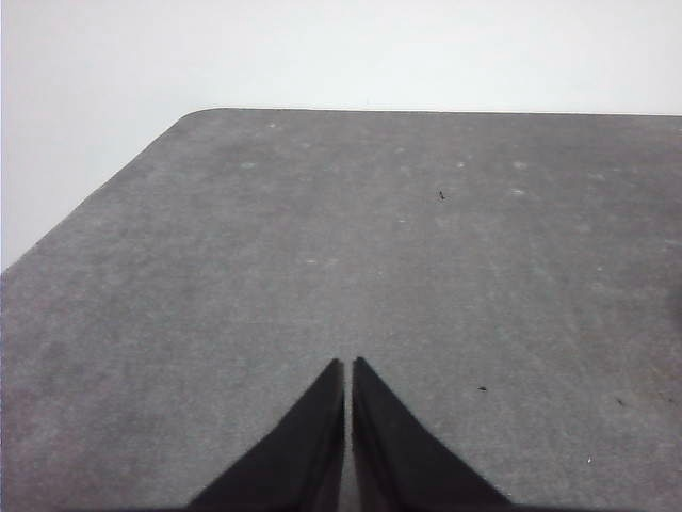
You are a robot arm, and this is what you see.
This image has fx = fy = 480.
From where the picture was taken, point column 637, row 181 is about 50.0 centimeters away.
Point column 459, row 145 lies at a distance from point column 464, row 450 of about 42.8 centimeters.
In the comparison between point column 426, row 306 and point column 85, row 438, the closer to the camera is point column 85, row 438.
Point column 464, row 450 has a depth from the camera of 23.7 centimeters.
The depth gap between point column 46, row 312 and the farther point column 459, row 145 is 26.7 centimeters.
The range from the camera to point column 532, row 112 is 69.9 centimeters.
